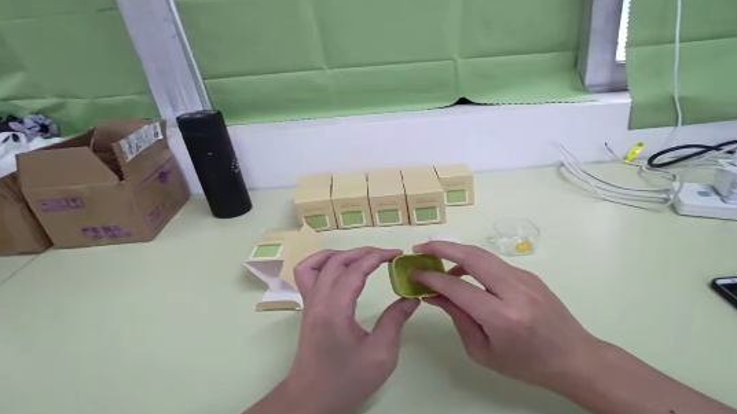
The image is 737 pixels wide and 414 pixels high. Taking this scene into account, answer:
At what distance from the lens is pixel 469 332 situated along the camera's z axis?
0.364 m

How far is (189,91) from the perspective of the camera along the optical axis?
0.746m

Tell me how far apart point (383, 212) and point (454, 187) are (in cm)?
11.9

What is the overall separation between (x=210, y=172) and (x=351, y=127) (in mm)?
254

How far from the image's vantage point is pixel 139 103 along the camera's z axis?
0.803 m

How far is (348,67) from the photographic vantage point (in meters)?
0.761

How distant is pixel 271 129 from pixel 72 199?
1.069 ft

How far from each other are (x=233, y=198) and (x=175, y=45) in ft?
1.177

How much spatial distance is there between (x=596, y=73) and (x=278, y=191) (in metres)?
0.638

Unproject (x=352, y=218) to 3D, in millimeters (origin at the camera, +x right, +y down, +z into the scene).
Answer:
(-23, 19, 654)

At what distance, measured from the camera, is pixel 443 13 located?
27.00 inches

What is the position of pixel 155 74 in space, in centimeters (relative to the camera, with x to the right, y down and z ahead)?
(-37.6, -30.4, 72.1)

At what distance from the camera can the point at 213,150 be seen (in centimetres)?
64.9

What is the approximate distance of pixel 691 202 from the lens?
618 millimetres

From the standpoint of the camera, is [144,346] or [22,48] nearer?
[144,346]

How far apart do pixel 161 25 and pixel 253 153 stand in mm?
322

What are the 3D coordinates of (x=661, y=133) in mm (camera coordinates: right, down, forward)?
(513, -170, 759)

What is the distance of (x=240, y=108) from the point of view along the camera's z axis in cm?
82.2

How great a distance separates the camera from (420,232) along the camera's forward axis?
61.5 centimetres
